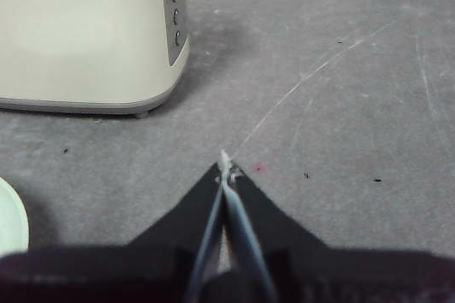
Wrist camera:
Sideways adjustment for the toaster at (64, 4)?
11.9 cm to the left
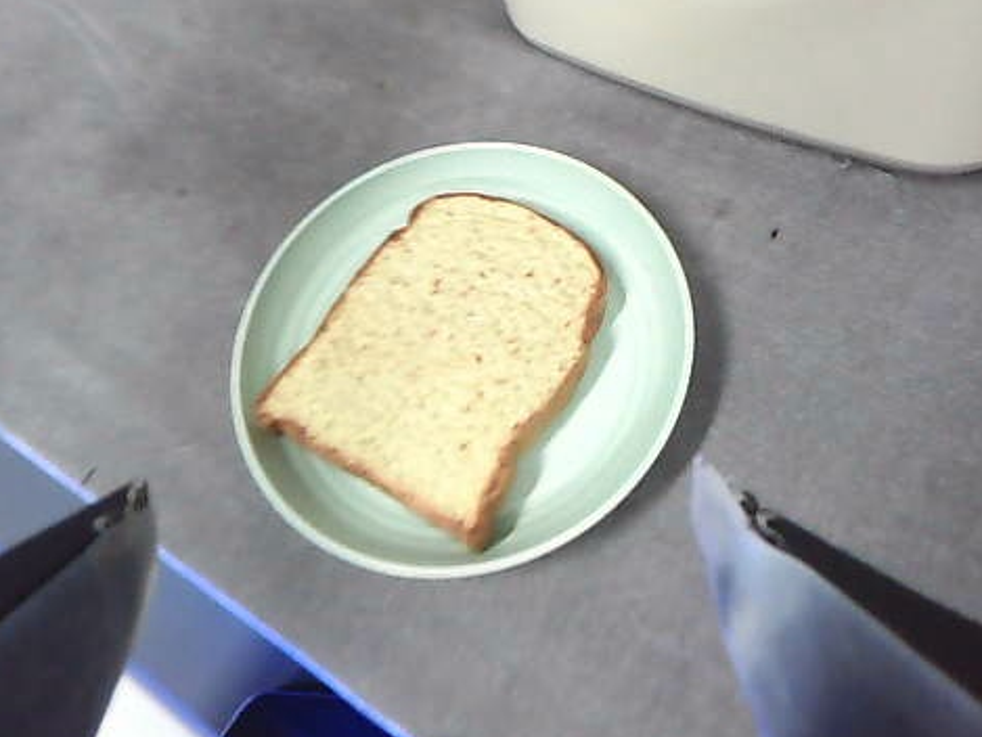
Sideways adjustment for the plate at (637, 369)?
8.5 cm to the right
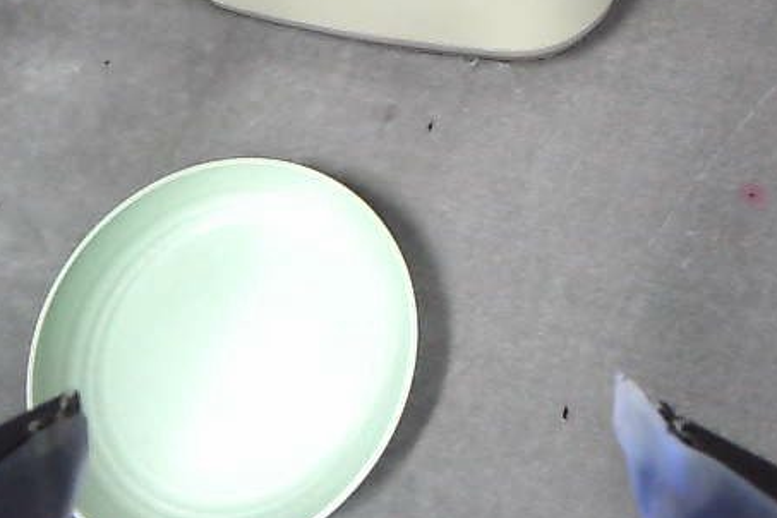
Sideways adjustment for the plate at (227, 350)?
6.6 cm to the left
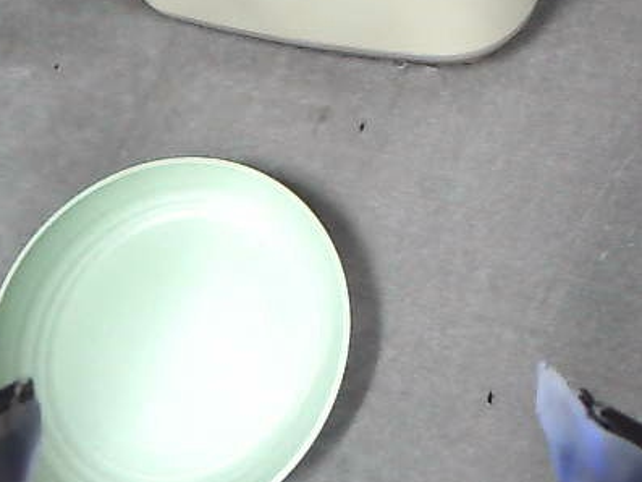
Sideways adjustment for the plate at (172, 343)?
6.6 cm to the left
